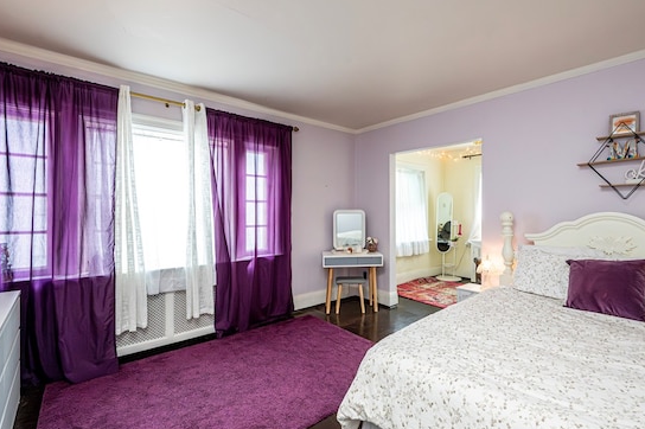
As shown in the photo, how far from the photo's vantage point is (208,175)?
3.28 metres

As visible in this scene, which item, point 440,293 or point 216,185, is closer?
point 216,185

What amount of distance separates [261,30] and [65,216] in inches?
81.9

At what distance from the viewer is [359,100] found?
3.44 metres

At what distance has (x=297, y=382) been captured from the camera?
2.45m

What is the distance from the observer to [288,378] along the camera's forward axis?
251cm

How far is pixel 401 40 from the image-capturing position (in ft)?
7.22

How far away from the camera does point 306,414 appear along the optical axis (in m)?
2.06

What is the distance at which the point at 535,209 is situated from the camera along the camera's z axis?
283cm

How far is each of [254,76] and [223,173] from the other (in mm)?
1048

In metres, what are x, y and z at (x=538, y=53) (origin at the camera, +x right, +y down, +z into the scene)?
(1.71, -1.26, 2.32)

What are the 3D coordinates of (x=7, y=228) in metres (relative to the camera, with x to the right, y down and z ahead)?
(-2.25, 0.10, 2.39)

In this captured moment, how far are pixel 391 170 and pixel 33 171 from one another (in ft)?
11.9

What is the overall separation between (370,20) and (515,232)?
93.9 inches

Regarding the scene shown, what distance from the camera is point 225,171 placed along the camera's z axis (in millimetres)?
3391

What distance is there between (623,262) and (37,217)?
4.26 metres

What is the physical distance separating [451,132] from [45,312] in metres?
4.13

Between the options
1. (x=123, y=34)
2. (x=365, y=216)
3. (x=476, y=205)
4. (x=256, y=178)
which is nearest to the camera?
(x=123, y=34)

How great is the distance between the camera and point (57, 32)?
2.28 metres

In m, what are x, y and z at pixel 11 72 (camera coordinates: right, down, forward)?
(-2.23, -1.02, 2.39)

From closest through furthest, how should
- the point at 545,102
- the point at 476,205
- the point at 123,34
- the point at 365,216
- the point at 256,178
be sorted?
the point at 123,34 → the point at 545,102 → the point at 256,178 → the point at 365,216 → the point at 476,205

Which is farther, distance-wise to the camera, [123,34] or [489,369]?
[123,34]

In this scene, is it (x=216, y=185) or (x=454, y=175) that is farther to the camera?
(x=454, y=175)
